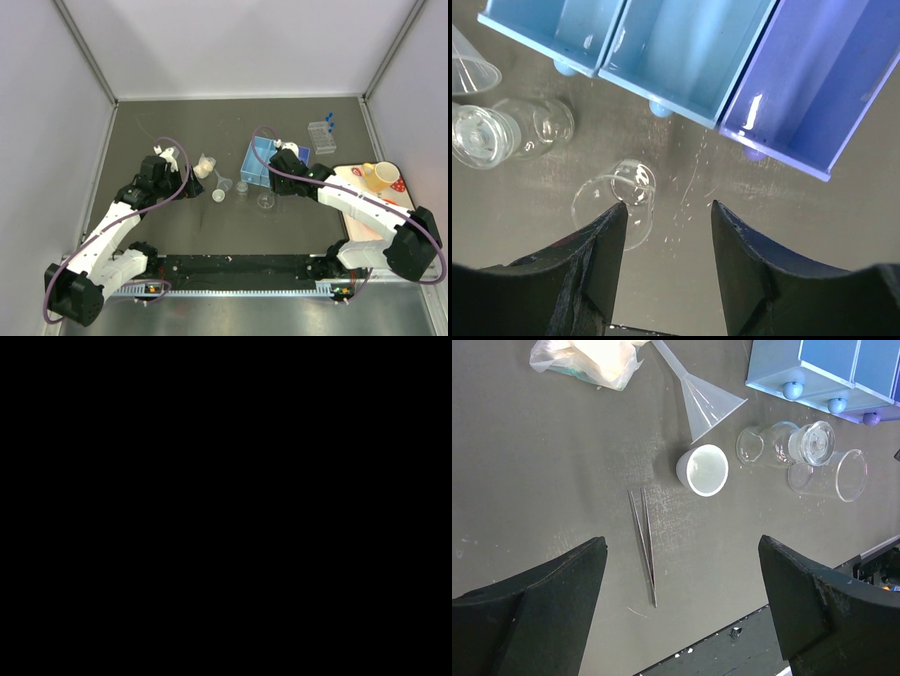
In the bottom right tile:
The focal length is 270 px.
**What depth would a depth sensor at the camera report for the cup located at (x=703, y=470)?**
0.269 meters.

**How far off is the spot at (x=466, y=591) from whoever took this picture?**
0.207 meters.

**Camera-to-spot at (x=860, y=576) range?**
0.451 meters.

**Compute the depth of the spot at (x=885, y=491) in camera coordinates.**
0.465 meters.

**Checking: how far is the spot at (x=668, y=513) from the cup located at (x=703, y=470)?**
0.055 meters.

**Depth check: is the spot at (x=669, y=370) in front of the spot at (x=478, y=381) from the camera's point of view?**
Nope.

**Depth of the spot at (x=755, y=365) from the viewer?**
0.278 meters.

